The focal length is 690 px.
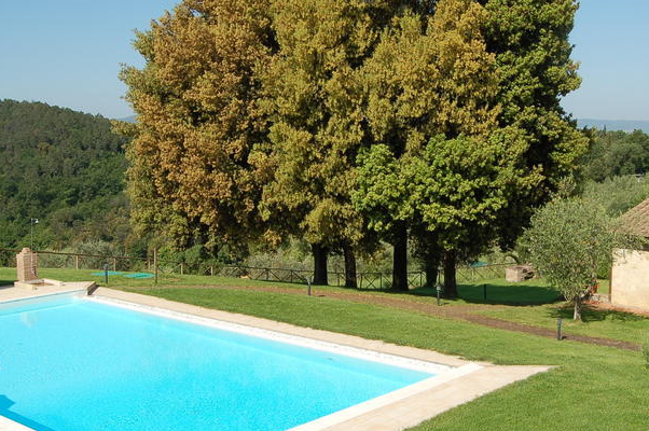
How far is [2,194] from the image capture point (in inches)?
3092

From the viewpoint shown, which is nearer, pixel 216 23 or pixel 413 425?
pixel 413 425

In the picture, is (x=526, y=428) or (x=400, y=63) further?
(x=400, y=63)

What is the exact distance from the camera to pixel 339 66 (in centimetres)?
2368

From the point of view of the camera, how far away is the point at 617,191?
4973 cm

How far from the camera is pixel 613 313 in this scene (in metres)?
22.2

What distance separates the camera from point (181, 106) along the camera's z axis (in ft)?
88.0

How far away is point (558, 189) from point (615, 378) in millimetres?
11571

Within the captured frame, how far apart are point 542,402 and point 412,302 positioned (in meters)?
11.6

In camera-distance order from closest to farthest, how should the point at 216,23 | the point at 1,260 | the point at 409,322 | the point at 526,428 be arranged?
the point at 526,428 → the point at 409,322 → the point at 216,23 → the point at 1,260

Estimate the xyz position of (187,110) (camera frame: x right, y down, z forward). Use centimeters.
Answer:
(-512, -398, 2680)

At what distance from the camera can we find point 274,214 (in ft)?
86.6

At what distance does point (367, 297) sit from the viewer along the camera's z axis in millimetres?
24178

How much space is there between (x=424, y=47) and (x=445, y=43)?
880 mm

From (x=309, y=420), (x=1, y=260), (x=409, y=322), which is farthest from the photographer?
(x=1, y=260)

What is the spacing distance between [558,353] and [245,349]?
811cm

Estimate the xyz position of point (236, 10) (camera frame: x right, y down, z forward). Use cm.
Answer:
(-329, -784, 2682)

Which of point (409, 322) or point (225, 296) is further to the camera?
point (225, 296)

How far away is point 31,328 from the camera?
21.8 metres

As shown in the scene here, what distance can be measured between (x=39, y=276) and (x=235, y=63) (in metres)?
10.8

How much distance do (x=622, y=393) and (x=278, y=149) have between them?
16.0 m

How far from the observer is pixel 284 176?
2404 cm

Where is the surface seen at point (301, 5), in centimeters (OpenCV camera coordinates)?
(-76, -726, 2406)
